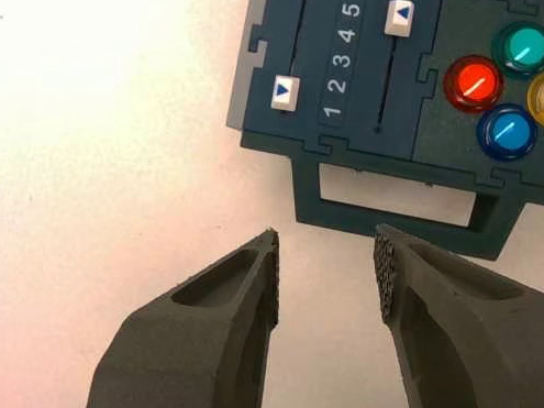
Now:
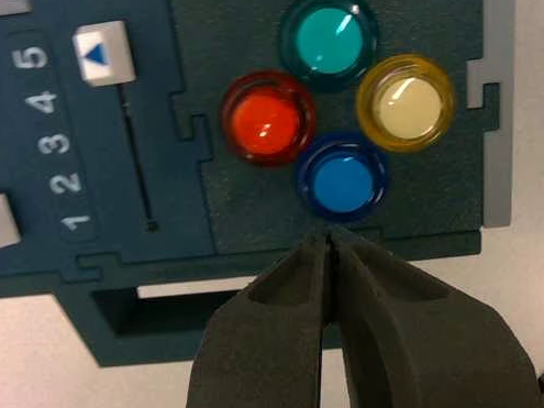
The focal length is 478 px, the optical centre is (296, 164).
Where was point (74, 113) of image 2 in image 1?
[361, 47]
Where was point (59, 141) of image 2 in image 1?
[345, 60]
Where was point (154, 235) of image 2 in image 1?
[376, 136]
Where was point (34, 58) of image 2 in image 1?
[353, 10]
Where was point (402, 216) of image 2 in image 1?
[537, 170]
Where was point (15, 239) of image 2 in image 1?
[293, 109]
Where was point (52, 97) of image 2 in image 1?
[352, 34]
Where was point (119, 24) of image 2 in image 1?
[413, 5]
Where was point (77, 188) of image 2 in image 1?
[342, 91]
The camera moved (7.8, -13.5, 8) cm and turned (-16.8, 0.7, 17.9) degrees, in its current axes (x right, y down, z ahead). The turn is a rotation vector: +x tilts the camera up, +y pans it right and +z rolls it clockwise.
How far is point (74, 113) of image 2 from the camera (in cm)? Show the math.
Same point in image 1: (361, 47)
Lens distortion: small
With the camera's turn undone = (361, 47) rotated by (16.8, -0.7, -17.9) degrees = (295, -132)
Shift in y = -132 - 113 = -245 px
Pixels from centre = -132 - 164 = -296 px
Depth = (focal length * move down - pixels from centre * move ahead) / shift = (478 * (-13.5) - (-296) * 8) / (-245) = (-6453 - (-2368)) / (-245) = -4085 / (-245) = 16.7 cm
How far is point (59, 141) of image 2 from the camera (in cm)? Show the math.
Same point in image 1: (345, 60)
Lens distortion: small
With the camera's turn undone = (345, 60) rotated by (16.8, -0.7, -17.9) degrees = (283, -110)
Shift in y = -110 - 141 = -251 px
Pixels from centre = -110 - 164 = -274 px
Depth = (focal length * move down - pixels from centre * move ahead) / shift = (478 * (-13.5) - (-274) * 8) / (-251) = (-6453 - (-2192)) / (-251) = -4261 / (-251) = 17.0 cm
